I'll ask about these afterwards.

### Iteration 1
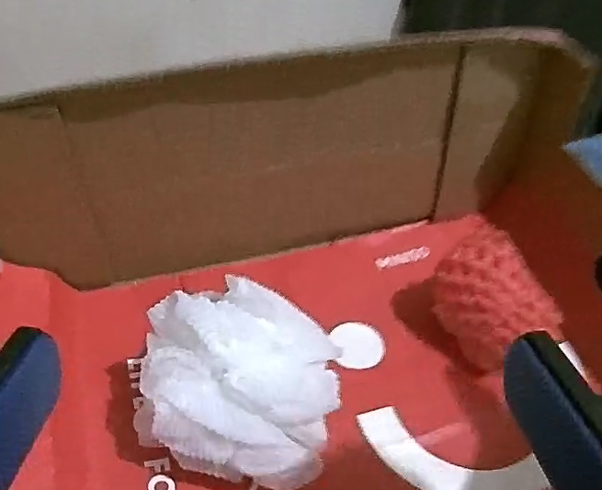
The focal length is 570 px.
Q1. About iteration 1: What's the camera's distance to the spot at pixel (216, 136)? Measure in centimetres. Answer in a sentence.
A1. In camera coordinates, the spot at pixel (216, 136) has a depth of 28 centimetres.

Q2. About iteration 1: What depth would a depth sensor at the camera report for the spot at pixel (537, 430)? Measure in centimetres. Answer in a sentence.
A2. From where the picture was taken, the spot at pixel (537, 430) is about 10 centimetres away.


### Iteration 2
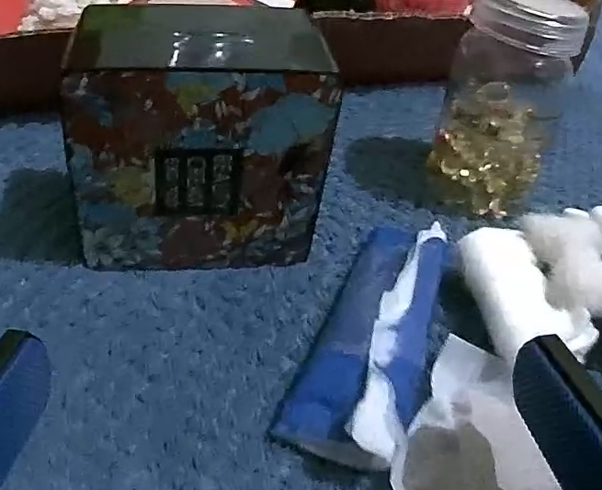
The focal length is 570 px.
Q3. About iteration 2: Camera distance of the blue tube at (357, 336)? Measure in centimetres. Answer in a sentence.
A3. The estimated depth of the blue tube at (357, 336) from the camera is 14 centimetres.

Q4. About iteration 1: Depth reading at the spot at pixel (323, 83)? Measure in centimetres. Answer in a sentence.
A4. The spot at pixel (323, 83) lies at roughly 27 centimetres from the camera.


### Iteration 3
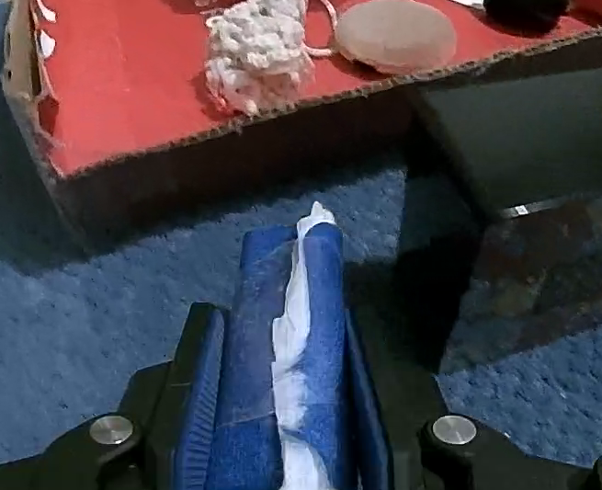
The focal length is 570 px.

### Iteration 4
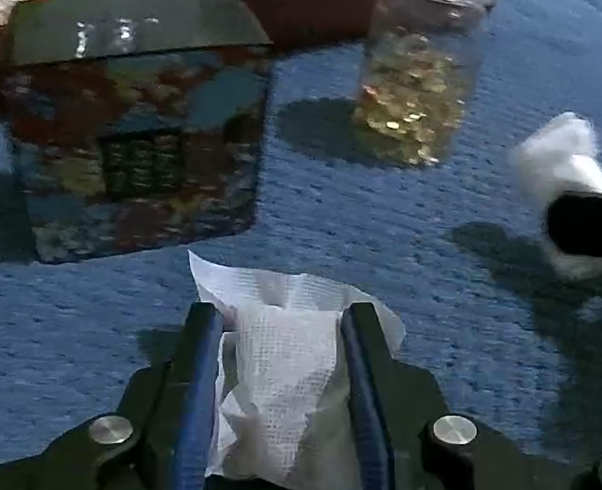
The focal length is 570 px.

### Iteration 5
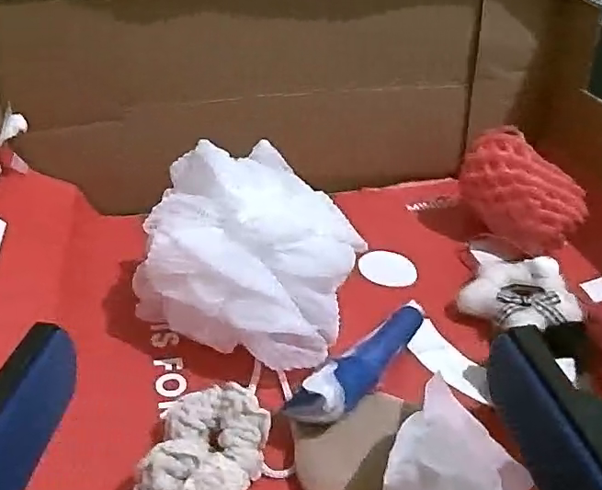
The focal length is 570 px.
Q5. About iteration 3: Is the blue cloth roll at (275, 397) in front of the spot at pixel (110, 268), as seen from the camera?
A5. yes

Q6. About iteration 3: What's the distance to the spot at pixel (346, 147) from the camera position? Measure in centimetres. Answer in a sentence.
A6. The estimated depth of the spot at pixel (346, 147) from the camera is 18 centimetres.

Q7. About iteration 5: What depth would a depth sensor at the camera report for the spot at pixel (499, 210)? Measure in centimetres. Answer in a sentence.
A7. Along the camera's viewing axis, the spot at pixel (499, 210) is 30 centimetres out.

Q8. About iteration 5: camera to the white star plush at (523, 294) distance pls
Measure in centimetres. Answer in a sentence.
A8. Relative to the camera, the white star plush at (523, 294) sits at a depth of 26 centimetres.

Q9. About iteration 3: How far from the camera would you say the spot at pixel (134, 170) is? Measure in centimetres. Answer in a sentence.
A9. By my estimate, the spot at pixel (134, 170) is 16 centimetres from the camera.

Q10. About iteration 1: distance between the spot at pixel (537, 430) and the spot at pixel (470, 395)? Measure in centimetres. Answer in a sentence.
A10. The segment joining the spot at pixel (537, 430) and the spot at pixel (470, 395) has a length of 21 centimetres.

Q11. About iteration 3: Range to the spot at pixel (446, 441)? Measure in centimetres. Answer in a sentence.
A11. The scene depth at the spot at pixel (446, 441) is 8 centimetres.

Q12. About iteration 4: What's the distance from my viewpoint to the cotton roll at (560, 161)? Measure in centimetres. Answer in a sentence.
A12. The depth of the cotton roll at (560, 161) is 15 centimetres.

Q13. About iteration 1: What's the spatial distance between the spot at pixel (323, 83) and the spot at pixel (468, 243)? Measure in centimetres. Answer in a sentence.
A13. Measured point to point, the spot at pixel (323, 83) and the spot at pixel (468, 243) are 11 centimetres apart.

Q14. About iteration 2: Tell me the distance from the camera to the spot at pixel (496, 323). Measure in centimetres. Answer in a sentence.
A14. Measured from the camera, the spot at pixel (496, 323) is 14 centimetres away.

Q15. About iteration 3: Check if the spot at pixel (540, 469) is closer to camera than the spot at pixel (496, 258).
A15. yes

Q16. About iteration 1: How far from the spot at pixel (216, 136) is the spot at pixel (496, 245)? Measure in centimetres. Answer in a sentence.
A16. The actual distance between the spot at pixel (496, 245) and the spot at pixel (216, 136) is close to 16 centimetres.

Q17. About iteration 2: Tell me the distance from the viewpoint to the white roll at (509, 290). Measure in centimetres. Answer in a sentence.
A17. By my estimate, the white roll at (509, 290) is 15 centimetres from the camera.

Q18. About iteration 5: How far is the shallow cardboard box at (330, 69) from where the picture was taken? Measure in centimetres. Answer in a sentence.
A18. In camera coordinates, the shallow cardboard box at (330, 69) has a depth of 30 centimetres.

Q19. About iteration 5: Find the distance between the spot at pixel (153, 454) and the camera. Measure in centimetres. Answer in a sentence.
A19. The z-distance from the camera to the spot at pixel (153, 454) is 17 centimetres.

